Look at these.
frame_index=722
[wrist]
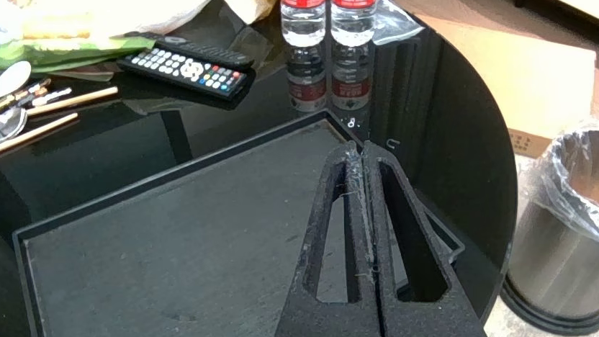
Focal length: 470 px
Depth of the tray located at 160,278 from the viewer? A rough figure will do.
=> 42 centimetres.
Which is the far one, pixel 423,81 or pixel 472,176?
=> Pixel 423,81.
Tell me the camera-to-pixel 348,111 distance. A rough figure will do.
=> 58 centimetres.
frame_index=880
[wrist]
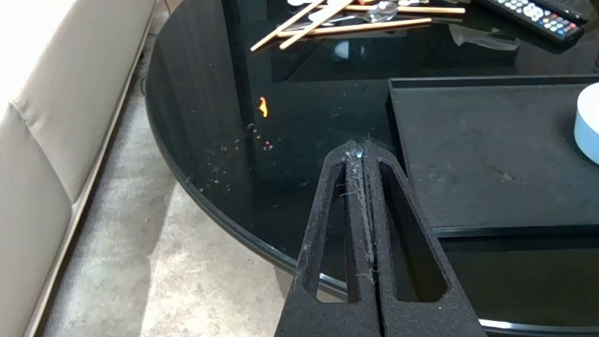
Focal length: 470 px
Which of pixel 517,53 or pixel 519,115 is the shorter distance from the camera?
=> Pixel 519,115.
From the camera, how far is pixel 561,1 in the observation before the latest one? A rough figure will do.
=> 149 centimetres.
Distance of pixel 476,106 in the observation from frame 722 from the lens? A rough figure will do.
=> 58 centimetres.
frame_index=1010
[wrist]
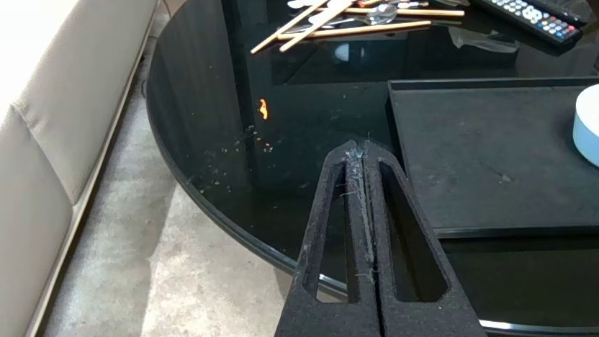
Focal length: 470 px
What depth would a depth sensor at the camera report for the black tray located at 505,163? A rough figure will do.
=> 50 centimetres.
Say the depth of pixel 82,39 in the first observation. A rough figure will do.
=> 67 centimetres.
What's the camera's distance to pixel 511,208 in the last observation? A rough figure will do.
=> 45 centimetres.
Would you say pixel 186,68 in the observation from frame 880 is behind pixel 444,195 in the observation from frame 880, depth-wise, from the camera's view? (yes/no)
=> Yes.
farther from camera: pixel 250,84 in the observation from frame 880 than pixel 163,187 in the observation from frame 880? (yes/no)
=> No.
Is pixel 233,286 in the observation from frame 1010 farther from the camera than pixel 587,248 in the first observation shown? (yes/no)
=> Yes.
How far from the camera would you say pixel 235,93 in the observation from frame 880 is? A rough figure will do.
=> 62 centimetres.
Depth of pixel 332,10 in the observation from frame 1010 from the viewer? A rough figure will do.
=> 77 centimetres.
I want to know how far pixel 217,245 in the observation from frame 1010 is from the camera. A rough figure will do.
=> 100 centimetres.
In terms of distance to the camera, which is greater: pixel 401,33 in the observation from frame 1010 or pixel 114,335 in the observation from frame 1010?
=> Pixel 114,335 in the observation from frame 1010.
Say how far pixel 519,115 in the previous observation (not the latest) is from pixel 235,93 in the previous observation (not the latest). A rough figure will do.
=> 35 centimetres.
